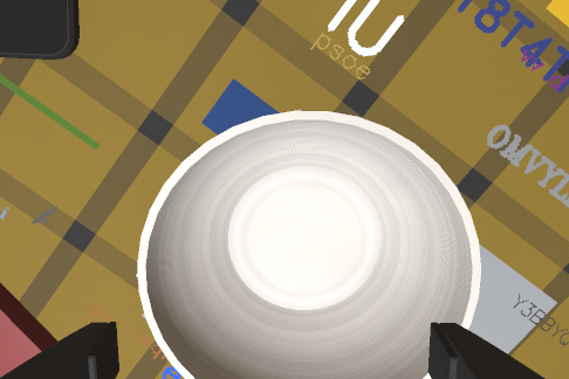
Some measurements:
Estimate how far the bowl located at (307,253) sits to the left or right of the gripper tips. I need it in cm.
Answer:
1.4 centimeters to the right, roughly.
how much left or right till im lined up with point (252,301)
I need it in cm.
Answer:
For point (252,301): 1.0 centimeters to the left.
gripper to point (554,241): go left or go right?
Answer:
Point (554,241)? right.
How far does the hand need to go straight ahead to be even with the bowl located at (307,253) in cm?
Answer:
8.1 centimeters more.
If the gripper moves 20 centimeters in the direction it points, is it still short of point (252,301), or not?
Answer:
No.
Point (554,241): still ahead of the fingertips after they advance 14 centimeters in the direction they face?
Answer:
No.
